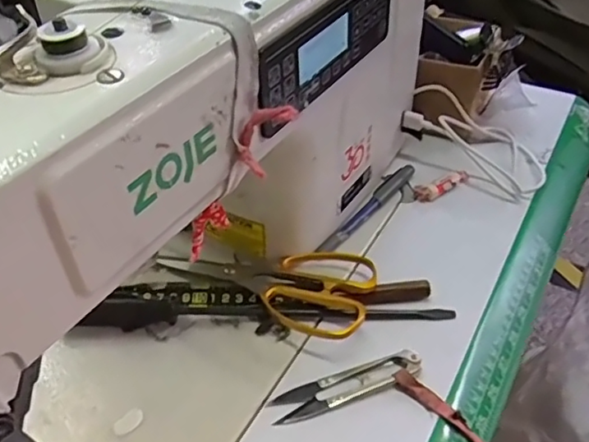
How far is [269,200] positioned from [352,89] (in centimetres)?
9.7

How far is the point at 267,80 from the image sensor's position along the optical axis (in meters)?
0.311

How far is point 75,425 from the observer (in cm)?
36.0

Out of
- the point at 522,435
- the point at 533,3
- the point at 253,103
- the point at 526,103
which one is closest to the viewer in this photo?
the point at 253,103

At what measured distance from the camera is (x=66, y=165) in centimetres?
21.9

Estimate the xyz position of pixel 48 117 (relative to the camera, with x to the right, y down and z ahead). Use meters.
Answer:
(-0.096, -0.040, 0.225)

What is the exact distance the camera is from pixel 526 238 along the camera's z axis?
49.1 cm

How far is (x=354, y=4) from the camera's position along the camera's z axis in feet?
1.213

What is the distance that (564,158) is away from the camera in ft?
1.877

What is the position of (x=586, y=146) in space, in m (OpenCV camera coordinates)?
(0.292, -0.075, 0.607)

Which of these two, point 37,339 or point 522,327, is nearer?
point 37,339

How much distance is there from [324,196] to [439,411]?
0.554 feet

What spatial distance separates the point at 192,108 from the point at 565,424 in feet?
1.942

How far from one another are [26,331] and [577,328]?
664 mm

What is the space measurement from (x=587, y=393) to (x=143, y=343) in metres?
0.520

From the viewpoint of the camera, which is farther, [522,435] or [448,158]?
[522,435]

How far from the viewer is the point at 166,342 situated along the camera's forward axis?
1.336 feet

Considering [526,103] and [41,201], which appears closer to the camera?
[41,201]

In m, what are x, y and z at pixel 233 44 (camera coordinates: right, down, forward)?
(-0.030, -0.085, 0.283)

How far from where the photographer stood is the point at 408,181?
54.6 centimetres

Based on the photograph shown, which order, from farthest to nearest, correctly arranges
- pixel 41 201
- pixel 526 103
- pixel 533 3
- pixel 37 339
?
pixel 533 3 > pixel 526 103 > pixel 37 339 > pixel 41 201

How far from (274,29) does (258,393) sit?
22.6 cm

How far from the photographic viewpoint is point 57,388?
37.7 cm
